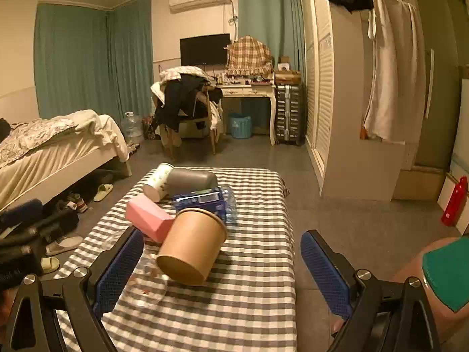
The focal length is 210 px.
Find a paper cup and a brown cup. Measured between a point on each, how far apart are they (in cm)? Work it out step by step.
Paper cup: at (155, 189), depth ≈ 44.6 cm
Brown cup: at (190, 248), depth ≈ 24.9 cm
Offset in the image plane ≈ 12.5 cm
Depth offset = 44.6 - 24.9 = 19.7 cm
Straight-line distance = sqrt(offset in the image plane^2 + depth offset^2) = sqrt(12.5^2 + 19.7^2) = 23.3 cm
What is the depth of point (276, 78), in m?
2.158
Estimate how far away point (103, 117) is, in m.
1.458
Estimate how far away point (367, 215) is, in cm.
110.7
